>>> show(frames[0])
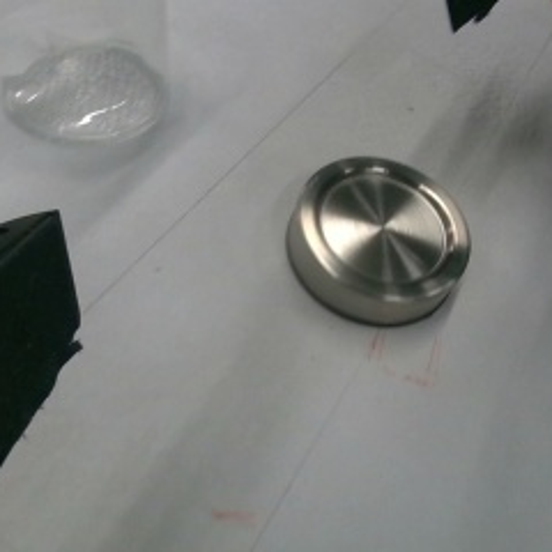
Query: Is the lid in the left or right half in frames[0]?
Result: right
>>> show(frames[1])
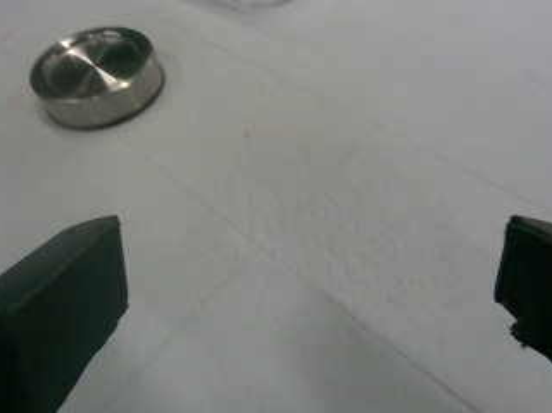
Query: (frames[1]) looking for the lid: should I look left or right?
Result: left
